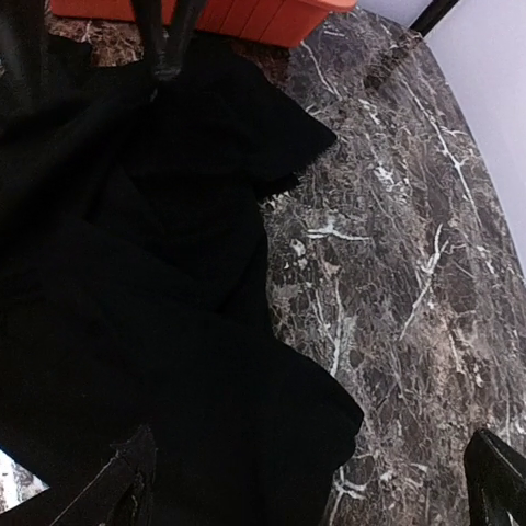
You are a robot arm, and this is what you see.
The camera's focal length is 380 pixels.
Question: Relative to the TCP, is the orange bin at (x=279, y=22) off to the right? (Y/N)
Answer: N.

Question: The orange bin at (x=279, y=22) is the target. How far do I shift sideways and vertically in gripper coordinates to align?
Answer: Go 37 millimetres left and 179 millimetres up.

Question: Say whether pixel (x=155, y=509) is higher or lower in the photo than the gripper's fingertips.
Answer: In the photo, pixel (x=155, y=509) appears lower than the gripper's fingertips.

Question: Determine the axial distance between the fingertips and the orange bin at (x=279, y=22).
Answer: The orange bin at (x=279, y=22) is 396 millimetres ahead.

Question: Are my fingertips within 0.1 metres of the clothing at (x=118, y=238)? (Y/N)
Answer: N.

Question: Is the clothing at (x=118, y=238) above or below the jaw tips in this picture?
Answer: In the picture, the clothing at (x=118, y=238) is above the jaw tips.

